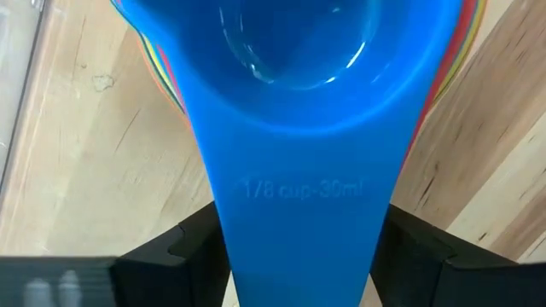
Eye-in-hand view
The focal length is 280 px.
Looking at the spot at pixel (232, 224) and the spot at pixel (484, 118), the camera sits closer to the spot at pixel (232, 224).
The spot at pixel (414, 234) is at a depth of 3 in.
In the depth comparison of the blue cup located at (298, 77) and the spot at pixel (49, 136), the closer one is the blue cup located at (298, 77).
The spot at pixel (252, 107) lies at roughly 2 in from the camera.
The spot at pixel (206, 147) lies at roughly 2 in from the camera.
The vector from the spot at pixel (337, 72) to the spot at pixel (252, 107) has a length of 1 in.
